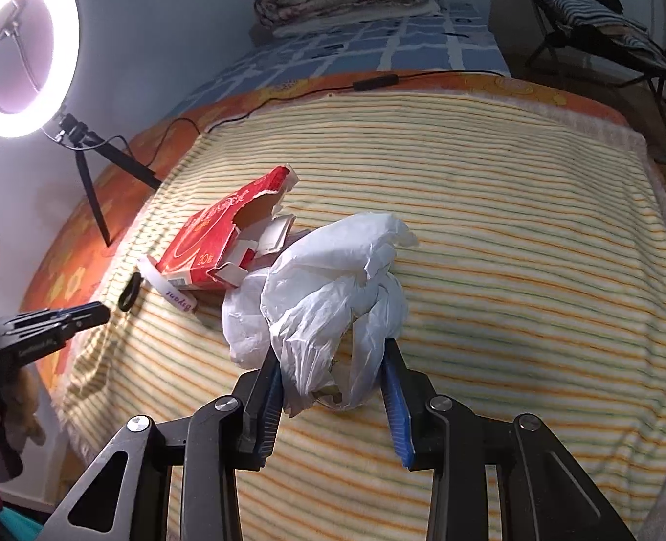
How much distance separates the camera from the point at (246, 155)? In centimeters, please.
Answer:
approximately 32.3 cm
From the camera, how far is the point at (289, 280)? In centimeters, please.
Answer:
approximately 11.1 cm
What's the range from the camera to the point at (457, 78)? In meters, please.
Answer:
approximately 0.349 m
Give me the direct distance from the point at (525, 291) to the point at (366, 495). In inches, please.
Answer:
approximately 5.9 in
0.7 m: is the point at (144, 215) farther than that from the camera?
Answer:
no
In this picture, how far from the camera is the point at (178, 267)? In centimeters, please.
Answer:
approximately 18.4 cm
